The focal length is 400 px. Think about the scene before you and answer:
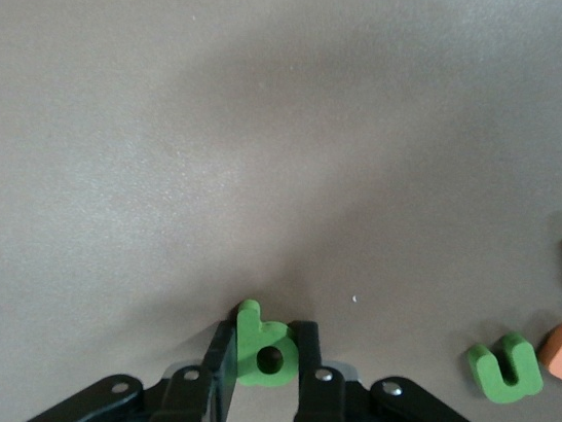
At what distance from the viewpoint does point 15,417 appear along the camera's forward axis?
167 mm

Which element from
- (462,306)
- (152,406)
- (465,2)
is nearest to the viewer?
(152,406)

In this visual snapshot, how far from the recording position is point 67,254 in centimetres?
15.4

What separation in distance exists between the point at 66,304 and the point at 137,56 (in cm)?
9.9

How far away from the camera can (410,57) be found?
0.14 m

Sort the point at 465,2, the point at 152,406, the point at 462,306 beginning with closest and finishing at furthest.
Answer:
the point at 152,406 → the point at 465,2 → the point at 462,306

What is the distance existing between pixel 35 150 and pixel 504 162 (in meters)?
0.17

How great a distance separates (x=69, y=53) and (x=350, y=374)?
0.16 metres

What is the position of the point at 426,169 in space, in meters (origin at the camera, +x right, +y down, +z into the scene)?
(0.055, -0.016, 0.147)

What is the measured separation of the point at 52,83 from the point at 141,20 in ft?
0.13

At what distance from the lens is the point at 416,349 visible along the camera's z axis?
16.1 centimetres

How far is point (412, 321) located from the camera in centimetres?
15.8

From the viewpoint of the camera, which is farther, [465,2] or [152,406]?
[465,2]

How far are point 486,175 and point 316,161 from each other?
0.211ft

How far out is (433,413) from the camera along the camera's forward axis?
99 mm

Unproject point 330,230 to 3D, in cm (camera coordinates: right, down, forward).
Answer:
(1.9, 0.7, 15.2)

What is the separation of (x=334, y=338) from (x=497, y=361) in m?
0.07

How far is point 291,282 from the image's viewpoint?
156 millimetres

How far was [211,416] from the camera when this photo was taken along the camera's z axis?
0.359 ft

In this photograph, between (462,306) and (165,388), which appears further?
(462,306)

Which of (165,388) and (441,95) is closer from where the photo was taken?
(165,388)

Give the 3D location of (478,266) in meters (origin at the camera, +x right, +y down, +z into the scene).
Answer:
(0.078, 0.022, 0.154)

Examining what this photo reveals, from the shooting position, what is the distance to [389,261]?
0.15 metres
